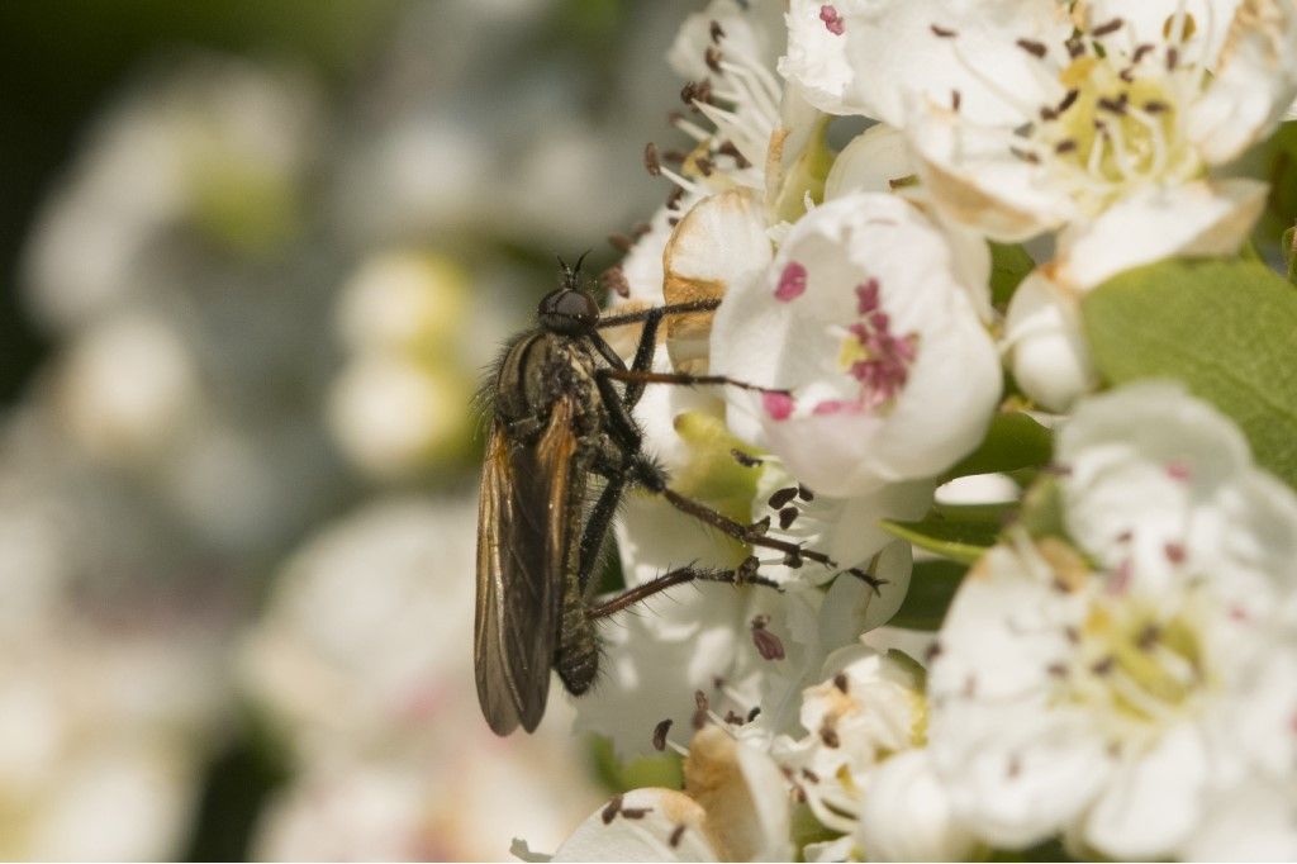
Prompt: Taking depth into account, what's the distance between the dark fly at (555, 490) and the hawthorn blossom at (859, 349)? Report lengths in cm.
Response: 1.8 cm

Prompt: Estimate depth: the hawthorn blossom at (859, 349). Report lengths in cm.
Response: 7.1 cm

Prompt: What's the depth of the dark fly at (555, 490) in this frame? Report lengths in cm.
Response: 8.6 cm

